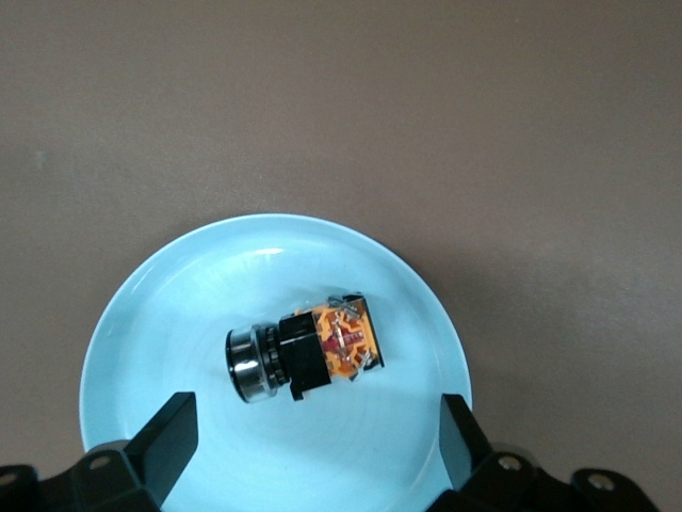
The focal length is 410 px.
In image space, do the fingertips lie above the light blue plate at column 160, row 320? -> No.
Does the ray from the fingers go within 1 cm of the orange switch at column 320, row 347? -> no
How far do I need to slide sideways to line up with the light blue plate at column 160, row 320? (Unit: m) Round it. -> Looks like 0.08 m left.
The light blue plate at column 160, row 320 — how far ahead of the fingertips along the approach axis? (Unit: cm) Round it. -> About 4 cm along the axis.
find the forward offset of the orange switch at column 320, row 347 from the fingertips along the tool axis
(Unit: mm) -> That'd be 16 mm.
